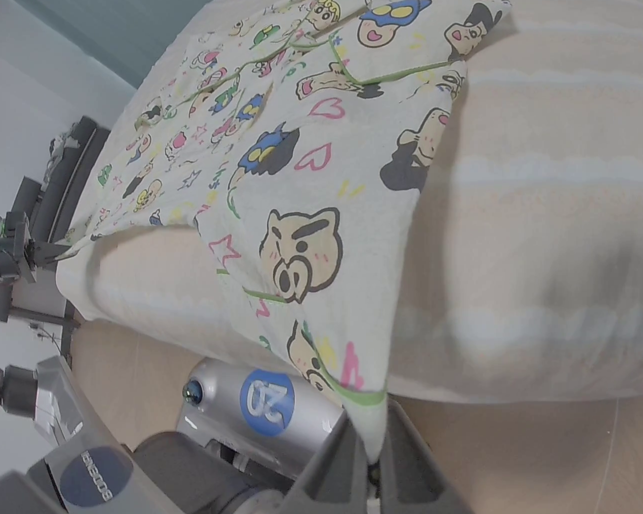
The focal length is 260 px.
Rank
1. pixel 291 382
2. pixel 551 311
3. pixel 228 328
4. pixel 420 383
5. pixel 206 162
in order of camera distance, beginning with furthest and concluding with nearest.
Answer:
pixel 291 382, pixel 206 162, pixel 228 328, pixel 420 383, pixel 551 311

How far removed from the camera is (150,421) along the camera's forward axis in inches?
32.85

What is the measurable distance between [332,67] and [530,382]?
0.222 metres

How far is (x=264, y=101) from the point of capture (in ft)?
0.634

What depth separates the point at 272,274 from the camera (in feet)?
0.333

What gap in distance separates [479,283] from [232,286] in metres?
0.129

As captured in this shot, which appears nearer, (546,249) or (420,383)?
(546,249)

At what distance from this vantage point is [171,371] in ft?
2.697

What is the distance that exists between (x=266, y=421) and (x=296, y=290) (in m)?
0.315

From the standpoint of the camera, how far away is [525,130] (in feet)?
0.342

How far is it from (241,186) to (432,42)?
6.07 inches

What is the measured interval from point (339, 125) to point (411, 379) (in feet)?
0.440

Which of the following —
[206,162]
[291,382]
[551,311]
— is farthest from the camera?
[291,382]

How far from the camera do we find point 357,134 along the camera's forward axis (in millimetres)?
114

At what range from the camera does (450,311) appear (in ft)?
0.337

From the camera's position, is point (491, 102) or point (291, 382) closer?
point (491, 102)

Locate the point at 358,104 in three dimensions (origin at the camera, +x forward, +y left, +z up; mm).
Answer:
(133, -18, 86)

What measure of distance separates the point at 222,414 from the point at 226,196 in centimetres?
35.4

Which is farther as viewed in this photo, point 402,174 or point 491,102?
point 491,102

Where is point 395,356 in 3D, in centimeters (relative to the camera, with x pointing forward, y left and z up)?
(11.4, -3.5, -4.8)

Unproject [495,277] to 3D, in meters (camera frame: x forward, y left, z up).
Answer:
(0.096, -0.075, -0.008)

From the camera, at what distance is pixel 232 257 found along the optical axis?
135mm

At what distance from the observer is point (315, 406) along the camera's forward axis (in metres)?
0.290
